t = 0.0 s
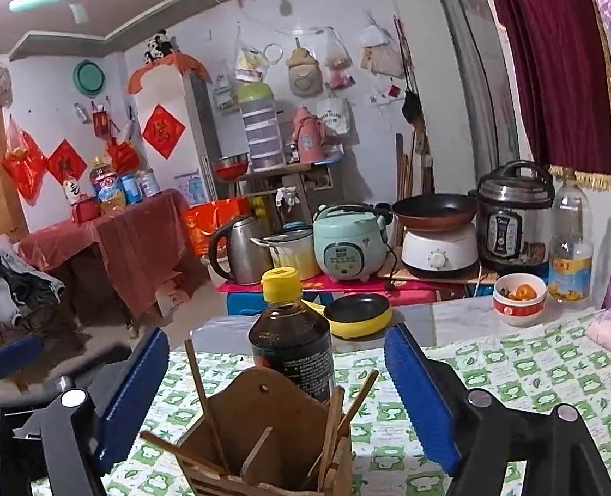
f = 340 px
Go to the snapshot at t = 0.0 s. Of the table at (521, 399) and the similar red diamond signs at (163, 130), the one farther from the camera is the similar red diamond signs.
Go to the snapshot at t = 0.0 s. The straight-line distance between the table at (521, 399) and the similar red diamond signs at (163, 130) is 8.7 feet.
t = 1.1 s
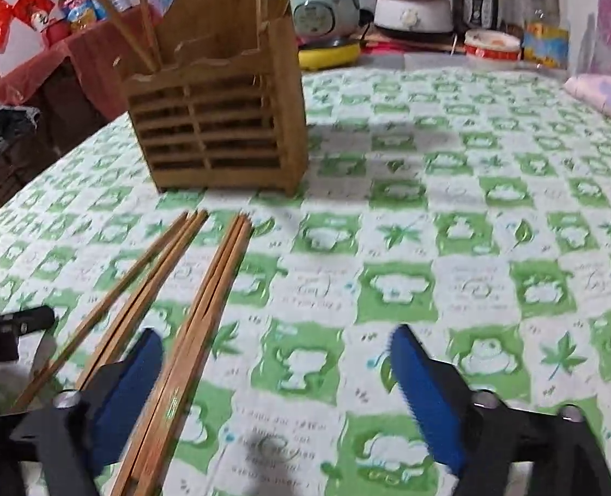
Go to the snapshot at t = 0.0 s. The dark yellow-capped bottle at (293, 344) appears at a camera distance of 0.9 feet.
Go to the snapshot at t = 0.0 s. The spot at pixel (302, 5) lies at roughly 6.7 feet from the camera.
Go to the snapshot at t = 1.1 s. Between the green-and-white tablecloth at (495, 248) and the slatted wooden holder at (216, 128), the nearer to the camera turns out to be the green-and-white tablecloth.
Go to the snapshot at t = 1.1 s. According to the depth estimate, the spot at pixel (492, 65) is 1.6 feet from the camera.
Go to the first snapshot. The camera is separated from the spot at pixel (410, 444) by 1.2 feet.
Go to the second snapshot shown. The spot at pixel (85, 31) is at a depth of 3.8 feet.
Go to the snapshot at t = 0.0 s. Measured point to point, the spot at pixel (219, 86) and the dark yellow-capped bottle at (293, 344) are 8.6 feet apart.
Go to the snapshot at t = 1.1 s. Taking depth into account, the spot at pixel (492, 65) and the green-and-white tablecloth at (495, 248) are 1.7 feet apart.
